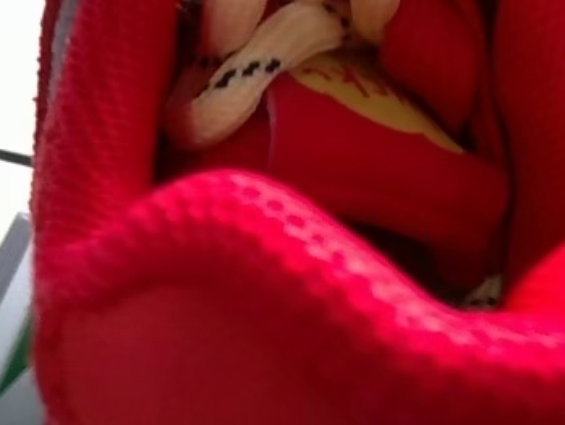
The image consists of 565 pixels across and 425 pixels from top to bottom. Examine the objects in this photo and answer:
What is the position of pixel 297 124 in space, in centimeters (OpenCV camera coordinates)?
(0.1, -0.8, 6.3)

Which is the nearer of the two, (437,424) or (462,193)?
(437,424)

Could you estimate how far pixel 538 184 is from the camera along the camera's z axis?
6.6cm

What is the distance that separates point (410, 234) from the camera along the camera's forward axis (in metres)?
0.07

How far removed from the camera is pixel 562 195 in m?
0.06

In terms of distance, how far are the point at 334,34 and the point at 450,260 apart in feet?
0.09

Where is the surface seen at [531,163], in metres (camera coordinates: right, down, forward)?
(0.025, -0.005, 0.066)

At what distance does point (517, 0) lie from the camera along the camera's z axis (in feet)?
0.21

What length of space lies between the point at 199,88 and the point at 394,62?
0.02m

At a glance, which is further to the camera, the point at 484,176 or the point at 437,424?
the point at 484,176

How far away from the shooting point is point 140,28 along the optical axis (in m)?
0.06

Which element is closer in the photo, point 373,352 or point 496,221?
point 373,352

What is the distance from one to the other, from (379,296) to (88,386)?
2.8 centimetres

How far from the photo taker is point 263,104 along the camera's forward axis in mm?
63

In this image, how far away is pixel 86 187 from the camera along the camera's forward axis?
58 millimetres

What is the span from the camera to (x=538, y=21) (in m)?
0.06

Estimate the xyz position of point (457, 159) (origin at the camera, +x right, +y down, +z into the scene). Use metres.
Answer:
(0.018, -0.005, 0.068)

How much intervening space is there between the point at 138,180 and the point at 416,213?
0.095 feet

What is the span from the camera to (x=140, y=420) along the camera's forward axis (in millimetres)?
54
